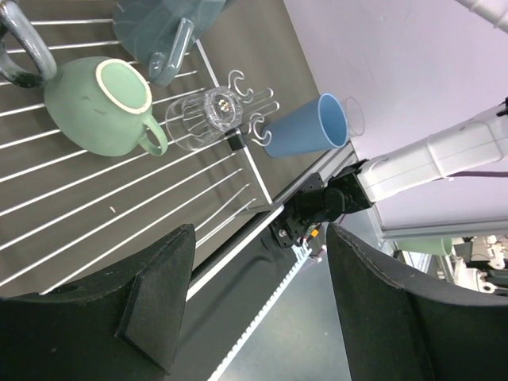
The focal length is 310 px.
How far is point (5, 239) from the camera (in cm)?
26.6
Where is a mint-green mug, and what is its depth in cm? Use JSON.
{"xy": [98, 98], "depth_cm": 24.9}
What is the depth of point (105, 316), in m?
0.066
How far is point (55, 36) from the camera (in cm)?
32.2
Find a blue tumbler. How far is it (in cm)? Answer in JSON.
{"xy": [314, 127], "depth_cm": 46.0}
